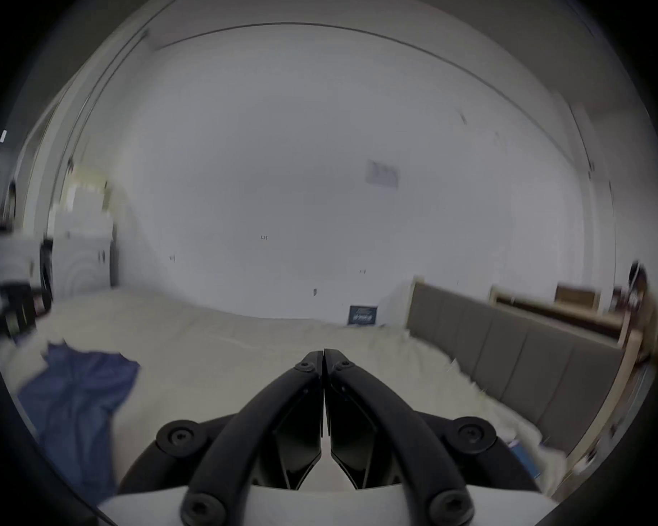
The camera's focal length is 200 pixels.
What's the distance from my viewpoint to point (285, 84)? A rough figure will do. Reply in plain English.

The distance between the camera and point (285, 84) comes out to 109 centimetres.

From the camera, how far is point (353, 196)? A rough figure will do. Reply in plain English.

From the lens, point (353, 196) is about 119 centimetres away.

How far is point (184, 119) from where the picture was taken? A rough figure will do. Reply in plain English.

The distance between the camera and point (184, 119) comes out to 103 centimetres.

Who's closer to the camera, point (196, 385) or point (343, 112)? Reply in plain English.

In the comparison between point (196, 385) and point (343, 112), the closer to the camera is point (196, 385).

